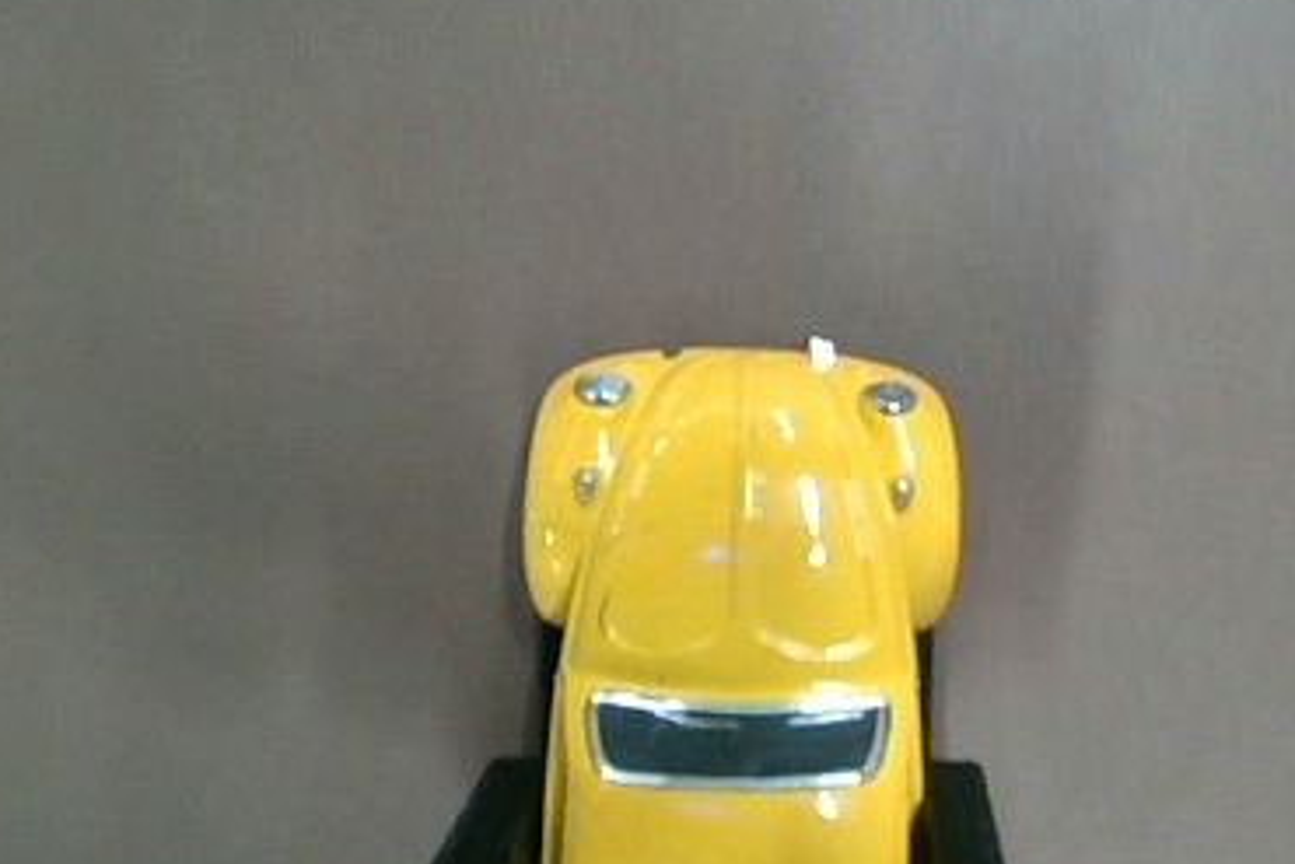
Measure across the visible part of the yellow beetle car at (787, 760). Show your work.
Real size ≈ 3.7 cm
Endpoints: (547, 760), (922, 760)
Size in pixels = 922 - 547 = 375 px
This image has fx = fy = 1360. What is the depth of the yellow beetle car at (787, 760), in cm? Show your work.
Distance from the camera = focal length × real size / size in pixels = 1360 × 3.7 / 375 = 13.4 cm
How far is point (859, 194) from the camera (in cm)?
16.0
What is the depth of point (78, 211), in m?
0.154
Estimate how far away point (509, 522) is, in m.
0.159
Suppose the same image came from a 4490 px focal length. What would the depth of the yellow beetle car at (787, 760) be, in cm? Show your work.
Distance from the camera = focal length × real size / size in pixels = 4490 × 3.7 / 375 = 44.3 cm
